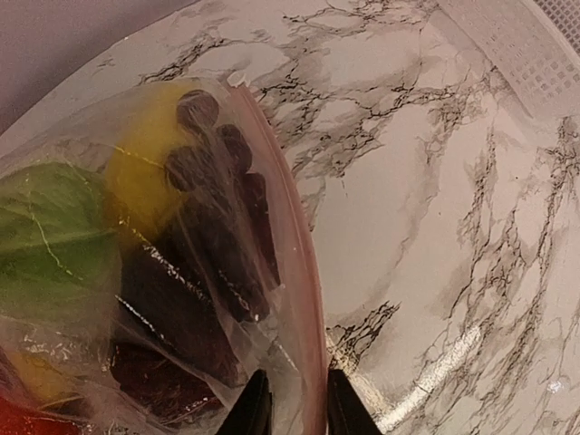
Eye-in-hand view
Input: if the hand moves 5 inches straight ahead, does it still fall short of the bag at (159, 278)
Return a boolean.
Output: False
Input: Hey, is the hand aimed at the bag at (159, 278) to within about 2 inches? Return a boolean.
Output: False
